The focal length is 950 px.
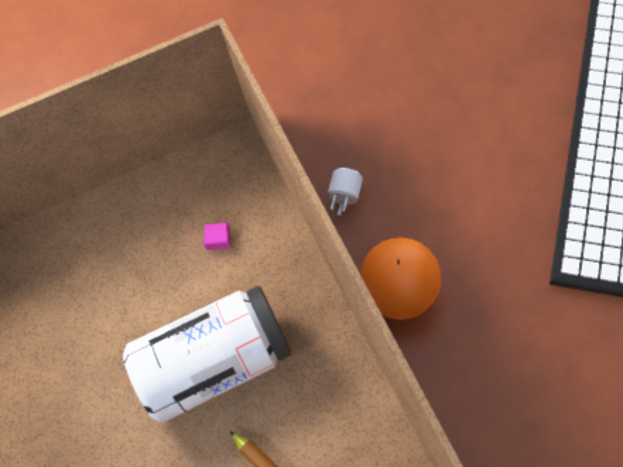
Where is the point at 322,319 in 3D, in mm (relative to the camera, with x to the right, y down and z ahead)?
(12, 85, 943)

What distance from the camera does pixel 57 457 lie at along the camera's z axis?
920 mm

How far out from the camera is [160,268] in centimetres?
99.1

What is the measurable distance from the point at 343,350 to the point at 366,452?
0.100m

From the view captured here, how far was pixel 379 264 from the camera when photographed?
34.96 inches

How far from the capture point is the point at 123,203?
103.0 centimetres

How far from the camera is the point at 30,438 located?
0.932m

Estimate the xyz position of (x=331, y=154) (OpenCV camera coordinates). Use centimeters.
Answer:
(2.2, -8.6, 102.7)

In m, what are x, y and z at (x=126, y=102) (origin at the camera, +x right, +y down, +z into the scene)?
(-0.181, -0.130, 0.947)

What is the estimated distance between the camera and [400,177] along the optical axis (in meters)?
1.004

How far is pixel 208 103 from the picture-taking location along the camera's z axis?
1003 millimetres

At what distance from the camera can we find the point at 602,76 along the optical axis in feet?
3.298

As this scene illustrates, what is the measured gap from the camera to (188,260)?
3.250 ft
